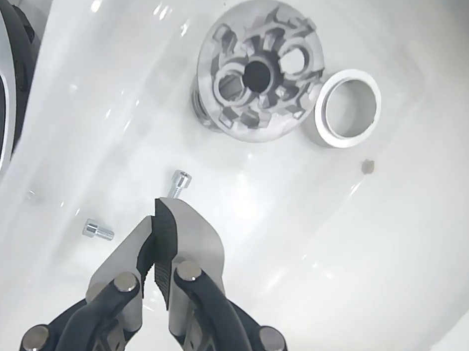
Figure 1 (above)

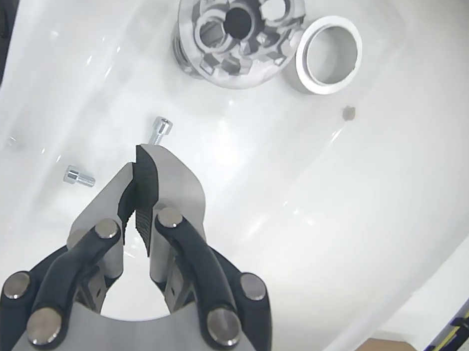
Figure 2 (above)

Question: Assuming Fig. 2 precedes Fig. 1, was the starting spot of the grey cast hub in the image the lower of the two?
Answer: no

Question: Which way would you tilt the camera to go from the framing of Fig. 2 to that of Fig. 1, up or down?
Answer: up

